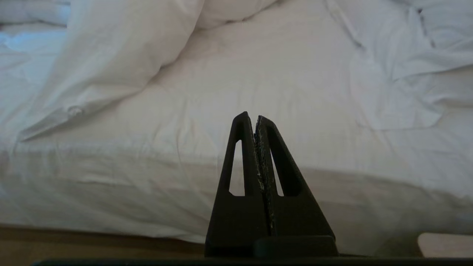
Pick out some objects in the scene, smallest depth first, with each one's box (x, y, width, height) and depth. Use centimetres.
white bed: [0, 0, 473, 255]; 38.1 cm
white pillow: [18, 0, 186, 140]; 40.7 cm

